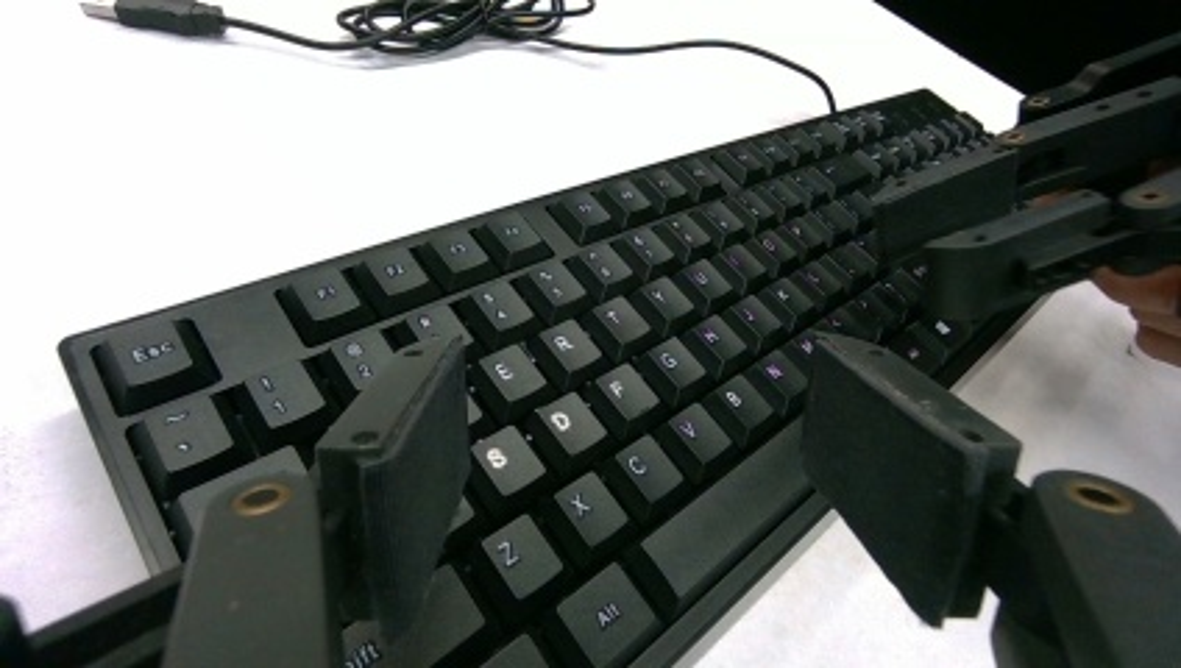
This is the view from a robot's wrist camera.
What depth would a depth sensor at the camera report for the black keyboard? ~6.7 inches.
